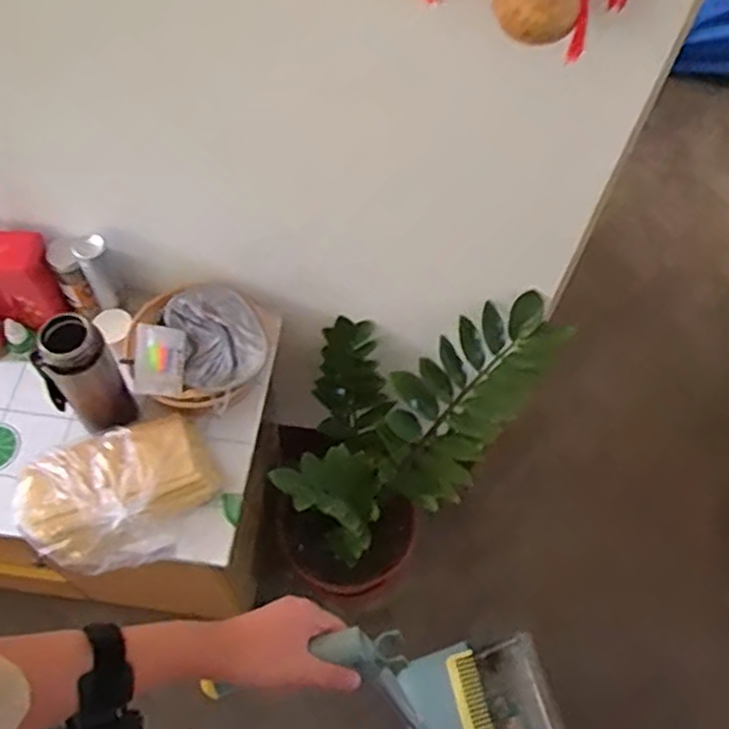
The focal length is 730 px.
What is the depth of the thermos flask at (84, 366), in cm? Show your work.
Edge pixels: (52, 317), (112, 429)
Real size ≈ 16.8 cm
Size in pixels = √((112 - 52)² + (429 - 317)²) = 127 px
Distance = focal length × real size / size in pixels = 730 × 16.8 / 127 = 96.6 cm
